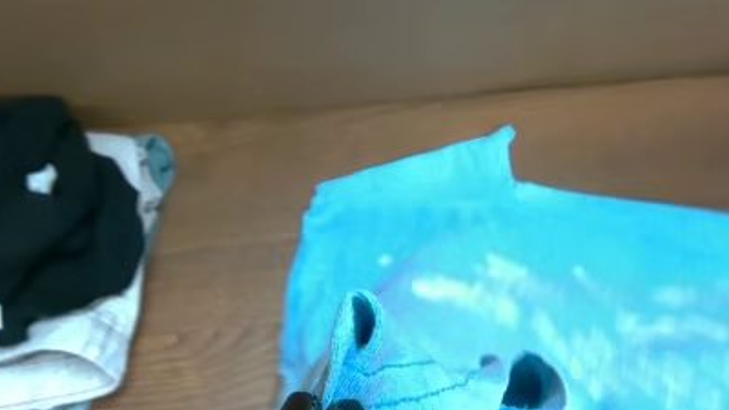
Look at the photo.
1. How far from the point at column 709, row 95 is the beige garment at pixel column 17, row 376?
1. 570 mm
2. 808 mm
2.
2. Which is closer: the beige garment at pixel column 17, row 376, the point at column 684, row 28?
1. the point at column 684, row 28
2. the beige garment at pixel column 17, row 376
2.
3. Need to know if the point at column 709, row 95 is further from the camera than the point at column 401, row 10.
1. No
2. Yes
2.
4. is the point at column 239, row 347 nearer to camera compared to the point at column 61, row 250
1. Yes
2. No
2.
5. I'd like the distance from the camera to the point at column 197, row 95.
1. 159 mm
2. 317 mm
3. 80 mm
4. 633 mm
4.
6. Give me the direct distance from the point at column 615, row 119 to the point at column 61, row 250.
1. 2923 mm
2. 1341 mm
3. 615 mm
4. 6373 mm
3.
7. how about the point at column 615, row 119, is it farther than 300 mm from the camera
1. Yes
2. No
1.
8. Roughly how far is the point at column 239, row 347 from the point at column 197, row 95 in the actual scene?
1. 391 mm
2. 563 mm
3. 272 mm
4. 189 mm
3.
